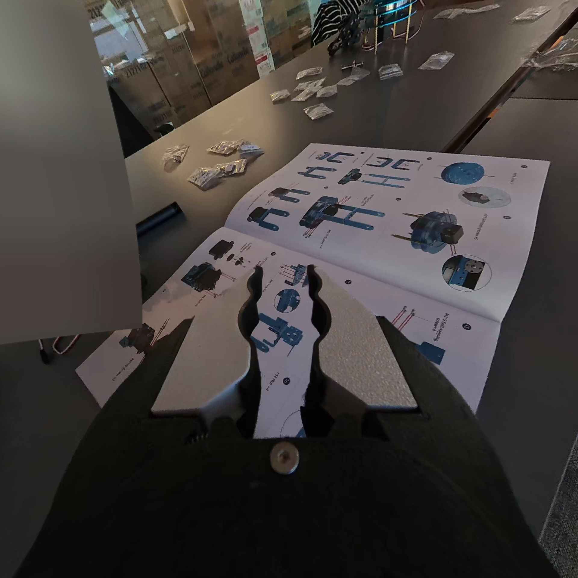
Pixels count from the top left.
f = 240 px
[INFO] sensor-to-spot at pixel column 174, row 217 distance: 34.7 centimeters
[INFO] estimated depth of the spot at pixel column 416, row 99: 38.4 centimeters
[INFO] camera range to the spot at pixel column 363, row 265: 21.4 centimeters
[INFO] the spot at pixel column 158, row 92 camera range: 216.8 centimeters
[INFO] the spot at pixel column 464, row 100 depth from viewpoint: 35.0 centimeters
